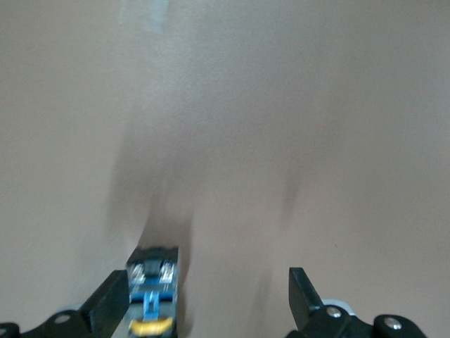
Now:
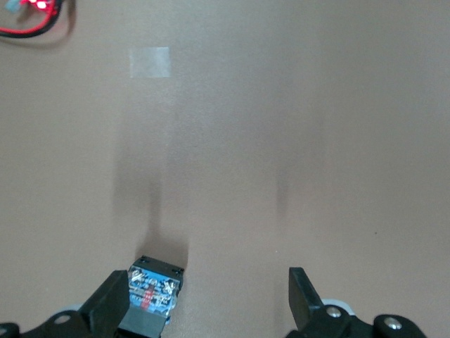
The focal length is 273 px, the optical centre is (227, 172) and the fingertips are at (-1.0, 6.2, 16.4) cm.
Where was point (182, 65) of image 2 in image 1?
[179, 25]
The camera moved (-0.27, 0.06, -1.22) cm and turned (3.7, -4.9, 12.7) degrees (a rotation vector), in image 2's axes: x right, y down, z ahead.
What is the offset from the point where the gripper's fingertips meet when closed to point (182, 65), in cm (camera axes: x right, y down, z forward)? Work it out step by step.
In image 1: (179, 25)
Lens distortion: small
Without the rotation = (179, 25) rotated by (-3.7, 4.9, -12.7) degrees = (176, 60)
Parallax in x = 176 - 182 = -6 px, too small to triangulate
Depth: about 20.9 cm
Right of the camera = (x - centre x) * depth / focal length = (182 - 227) * 20.9 / 273 = -3.4 cm
Down from the camera = (y - centre y) * depth / focal length = (65 - 172) * 20.9 / 273 = -8.2 cm
From the fingertips = (right, down, depth) - fingertips = (-3.4, -8.2, 20.9) - (-1.0, 6.2, 16.4) = (-2.4, -14.4, 4.5) cm
Between the fingers? no
